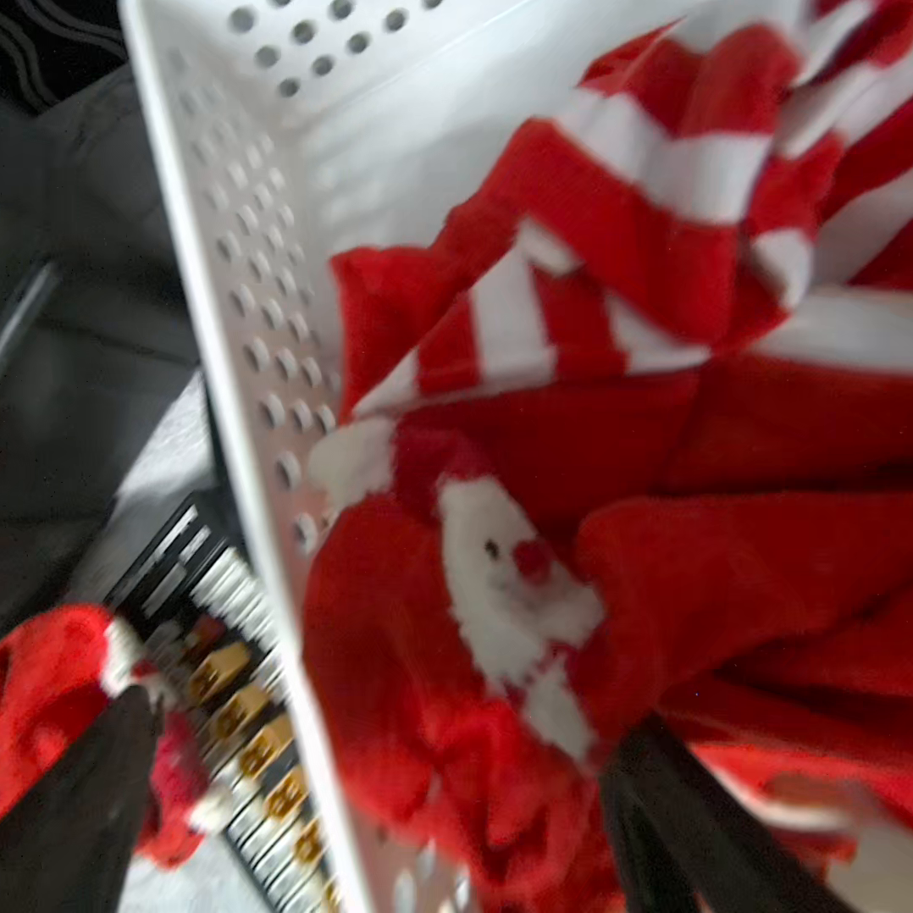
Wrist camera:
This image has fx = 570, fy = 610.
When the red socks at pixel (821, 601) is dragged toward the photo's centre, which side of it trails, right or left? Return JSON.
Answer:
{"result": "right"}
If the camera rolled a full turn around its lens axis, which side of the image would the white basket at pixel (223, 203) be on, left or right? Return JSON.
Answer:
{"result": "left"}
